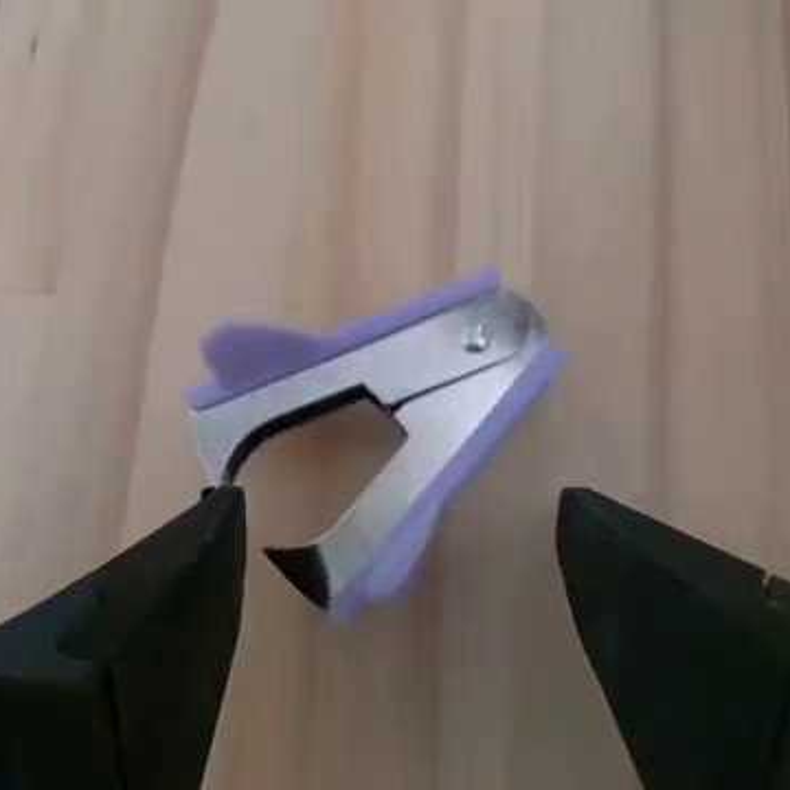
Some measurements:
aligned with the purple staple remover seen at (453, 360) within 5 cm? yes
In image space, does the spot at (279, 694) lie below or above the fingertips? below
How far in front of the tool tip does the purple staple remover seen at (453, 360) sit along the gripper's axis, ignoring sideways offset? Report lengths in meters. 0.009 m
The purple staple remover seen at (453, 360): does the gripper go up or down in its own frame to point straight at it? up
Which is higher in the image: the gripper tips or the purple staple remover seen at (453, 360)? the purple staple remover seen at (453, 360)
